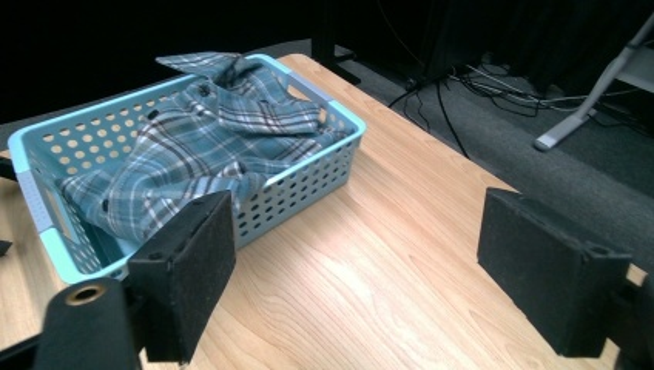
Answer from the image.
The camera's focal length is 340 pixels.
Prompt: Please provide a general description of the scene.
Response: A light blue plastic basket containing a plaid garment rests on a pale wooden surface, with the black jaws of a gripper in the foreground. Behind the surface, cables lie on a dark carpeted floor near a pale metal leg.

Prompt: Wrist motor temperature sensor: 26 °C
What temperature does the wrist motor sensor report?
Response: 26 °C

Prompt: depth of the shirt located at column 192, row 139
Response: Approximately 12.6 inches.

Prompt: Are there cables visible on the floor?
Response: Yes, there are cables visible on the floor.

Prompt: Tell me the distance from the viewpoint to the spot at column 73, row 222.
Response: 12.3 inches from the camera.

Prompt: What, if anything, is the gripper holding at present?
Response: The gripper is not holding anything.

